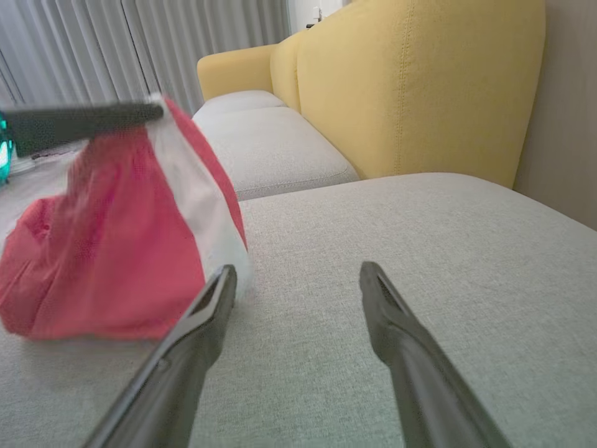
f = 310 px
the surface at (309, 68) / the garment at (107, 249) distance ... 124.6 centimetres
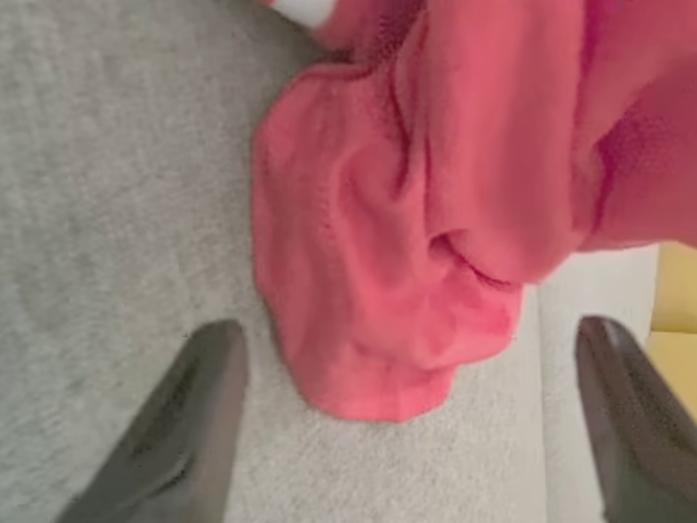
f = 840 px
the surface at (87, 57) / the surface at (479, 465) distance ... 21.5 centimetres
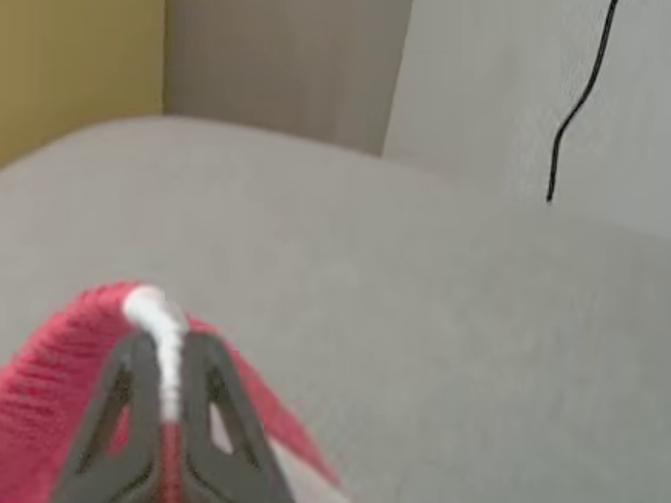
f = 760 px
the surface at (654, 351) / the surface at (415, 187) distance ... 14.8 centimetres
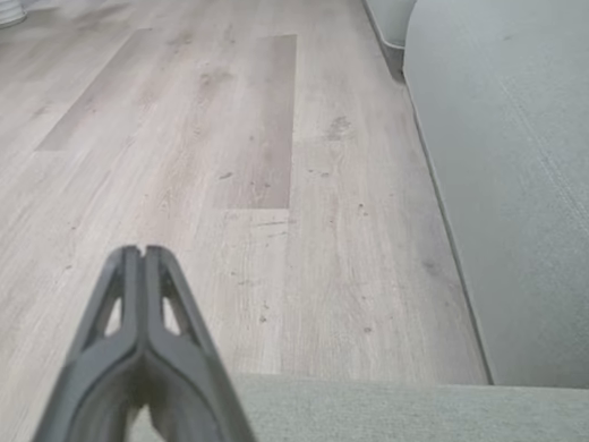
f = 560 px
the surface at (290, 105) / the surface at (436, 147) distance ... 67.0 centimetres
